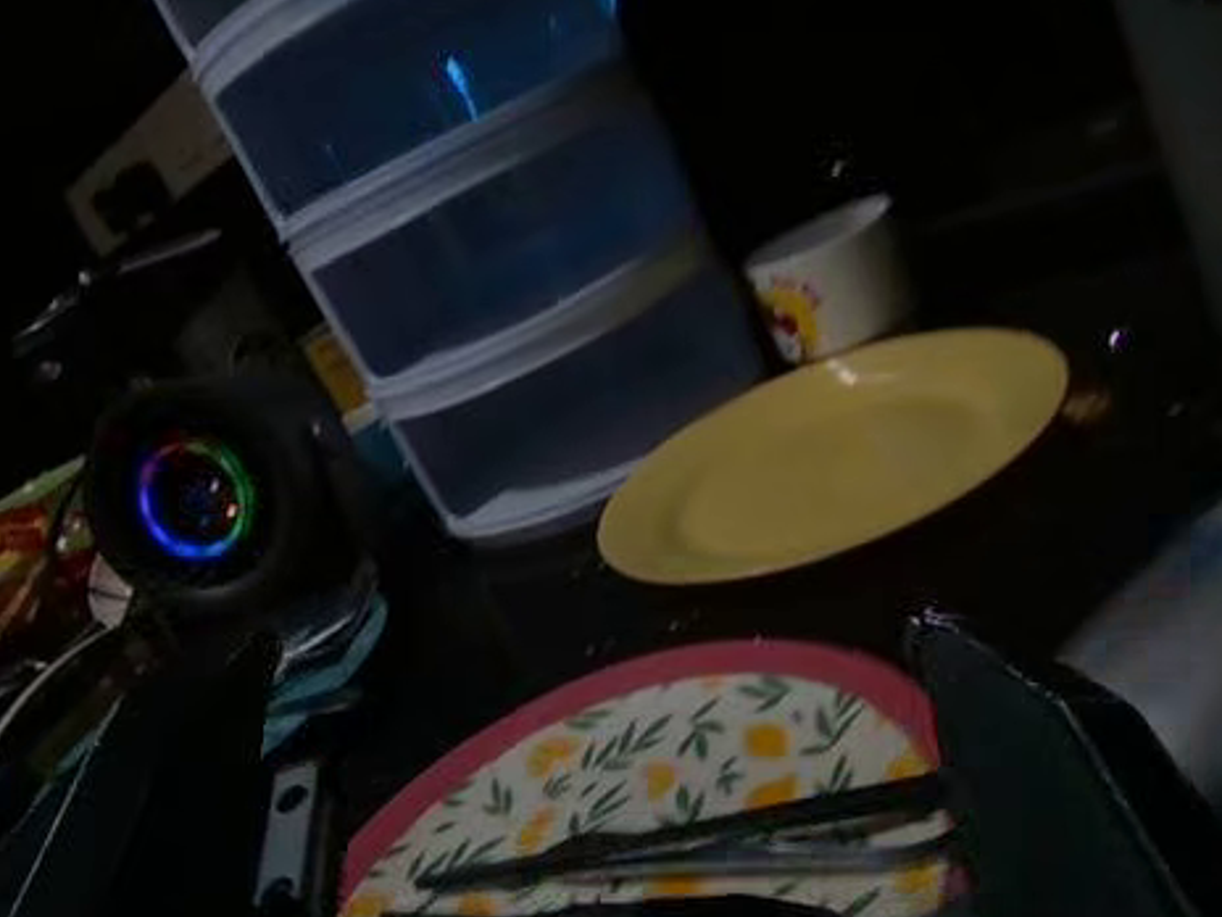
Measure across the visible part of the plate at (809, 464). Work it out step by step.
Real span ≈ 21.1 cm
Endpoints: (600, 540), (1066, 373)
Span in pixels = √((1066 - 600)² + (540 - 373)²) = 495 px
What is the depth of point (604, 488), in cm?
58.3
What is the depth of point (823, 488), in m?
0.489
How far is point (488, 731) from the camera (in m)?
0.399
